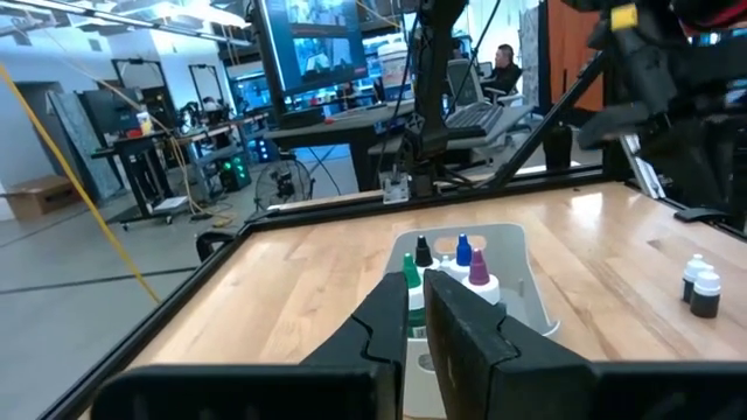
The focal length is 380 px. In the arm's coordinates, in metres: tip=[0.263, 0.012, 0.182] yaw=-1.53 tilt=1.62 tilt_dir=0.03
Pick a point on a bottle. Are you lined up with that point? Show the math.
Bottle: pixel (706, 289)
Going straight down, the gripper lands: below the picture
Offset right in the picture: about 0.262 m
Offset up in the picture: about 0.202 m
Picture right, in the arm's axes = (cos(yaw), sin(yaw)) = (cos(-1.53), sin(-1.53)) = (0.041, -0.999)
Picture up, in the arm's axes = (-sin(yaw), cos(yaw)) = (0.999, 0.041)
Move = offset right * picture right + offset up * picture up = 0.262 * (0.041, -0.999) + 0.202 * (0.999, 0.041) = (0.213, -0.253) m
Goal = tip + move = (0.263, 0.012) + (0.213, -0.253) = (0.476, -0.241) m
Length of the move = sqrt(0.213^2 + (-0.253)^2) = 0.331 m
Lined up (within 0.02 m)? 0.331 >= 0.02, so no
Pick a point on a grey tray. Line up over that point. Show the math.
Grey tray: pixel (504, 251)
Going straight down, the gripper lands: below the picture
Offset right in the picture: about 0.110 m
Offset up in the picture: about 0.290 m
Picture right, in the arm's axes = (cos(yaw), sin(yaw)) = (cos(-1.53), sin(-1.53)) = (0.041, -0.999)
Picture up, in the arm's axes = (-sin(yaw), cos(yaw)) = (0.999, 0.041)
Move = offset right * picture right + offset up * picture up = 0.110 * (0.041, -0.999) + 0.290 * (0.999, 0.041) = (0.294, -0.098) m
Goal = tip + move = (0.263, 0.012) + (0.294, -0.098) = (0.557, -0.086) m
Length of the move = sqrt(0.294^2 + (-0.098)^2) = 0.310 m
Lined up to begin with (within 0.02 m)? 0.310 >= 0.02, so no
